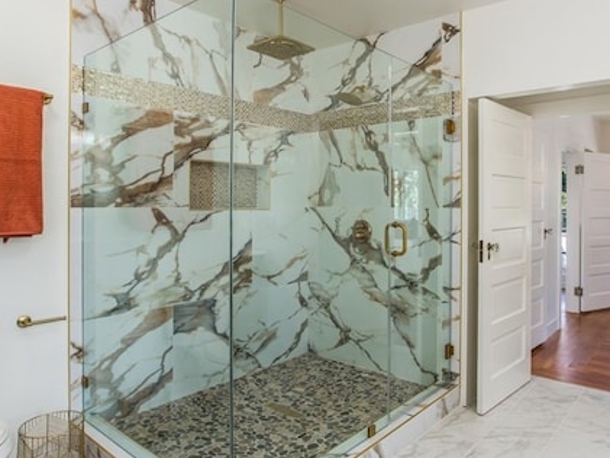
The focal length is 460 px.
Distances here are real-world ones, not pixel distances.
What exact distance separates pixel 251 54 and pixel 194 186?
0.70 metres

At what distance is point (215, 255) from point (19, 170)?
0.91 metres

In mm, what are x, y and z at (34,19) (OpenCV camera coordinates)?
(-1273, -996, 2298)

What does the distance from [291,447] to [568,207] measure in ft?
14.5

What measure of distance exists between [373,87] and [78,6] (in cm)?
163

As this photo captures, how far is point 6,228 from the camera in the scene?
6.94ft

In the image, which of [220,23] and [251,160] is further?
[251,160]

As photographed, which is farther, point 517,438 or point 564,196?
point 564,196

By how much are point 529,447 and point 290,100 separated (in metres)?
2.28

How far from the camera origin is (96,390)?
2555mm

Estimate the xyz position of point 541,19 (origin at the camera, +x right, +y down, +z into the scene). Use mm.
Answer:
(1313, -1164, 2411)

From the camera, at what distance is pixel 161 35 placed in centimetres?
235

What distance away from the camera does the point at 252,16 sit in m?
2.18

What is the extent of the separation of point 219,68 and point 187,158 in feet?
1.60

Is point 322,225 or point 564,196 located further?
point 564,196

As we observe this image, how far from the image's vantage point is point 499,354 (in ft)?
9.14

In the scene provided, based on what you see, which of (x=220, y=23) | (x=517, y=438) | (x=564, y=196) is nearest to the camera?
(x=220, y=23)

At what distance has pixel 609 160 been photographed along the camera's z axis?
5250 mm

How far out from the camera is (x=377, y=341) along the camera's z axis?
2.87 meters

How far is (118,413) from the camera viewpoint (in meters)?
2.49

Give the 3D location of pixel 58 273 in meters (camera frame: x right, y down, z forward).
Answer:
(-1.21, 0.22, 2.43)

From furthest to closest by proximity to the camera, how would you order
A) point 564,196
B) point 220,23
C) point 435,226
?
point 564,196
point 435,226
point 220,23

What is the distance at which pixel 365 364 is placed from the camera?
2.91 metres
